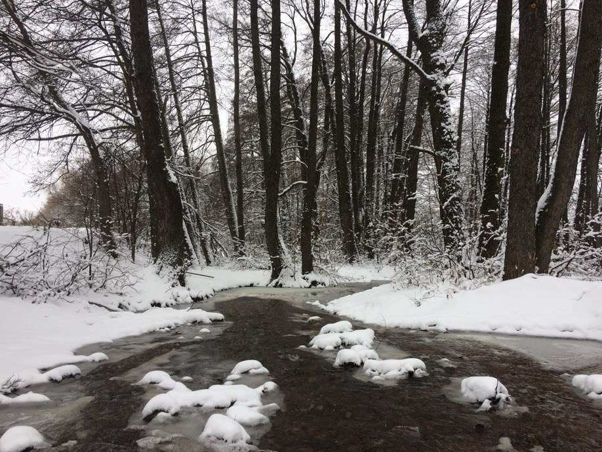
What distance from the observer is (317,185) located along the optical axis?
1587 centimetres

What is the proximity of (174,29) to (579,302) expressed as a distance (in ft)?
48.8

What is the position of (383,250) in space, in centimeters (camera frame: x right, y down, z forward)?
(339, 100, 1493)

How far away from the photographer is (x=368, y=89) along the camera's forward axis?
2069 cm

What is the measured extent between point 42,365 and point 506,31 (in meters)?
8.56

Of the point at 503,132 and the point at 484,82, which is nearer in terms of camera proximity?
the point at 503,132

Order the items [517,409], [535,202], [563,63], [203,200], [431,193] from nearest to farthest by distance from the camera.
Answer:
1. [517,409]
2. [535,202]
3. [563,63]
4. [203,200]
5. [431,193]

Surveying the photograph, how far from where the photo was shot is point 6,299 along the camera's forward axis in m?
5.16

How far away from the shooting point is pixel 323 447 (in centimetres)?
220

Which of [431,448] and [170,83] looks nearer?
[431,448]

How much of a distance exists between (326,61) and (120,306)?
1367 cm

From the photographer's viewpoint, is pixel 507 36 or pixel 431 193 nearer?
pixel 507 36

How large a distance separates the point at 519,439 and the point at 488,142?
5.82 m

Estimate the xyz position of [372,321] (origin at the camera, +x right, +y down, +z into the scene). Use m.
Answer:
(1.15, 1.54, 5.81)

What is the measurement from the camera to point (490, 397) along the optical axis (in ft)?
8.81

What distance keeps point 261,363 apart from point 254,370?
282 millimetres

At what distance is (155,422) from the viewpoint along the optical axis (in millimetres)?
2533

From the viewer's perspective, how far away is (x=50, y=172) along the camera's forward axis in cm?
1224

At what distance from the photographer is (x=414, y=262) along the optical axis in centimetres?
723

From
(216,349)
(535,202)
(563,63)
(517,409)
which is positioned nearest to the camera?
(517,409)

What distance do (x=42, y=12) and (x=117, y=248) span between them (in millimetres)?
6320

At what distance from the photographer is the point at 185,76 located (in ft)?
47.6

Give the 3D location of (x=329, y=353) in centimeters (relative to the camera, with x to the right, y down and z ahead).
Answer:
(32, 145, 410)
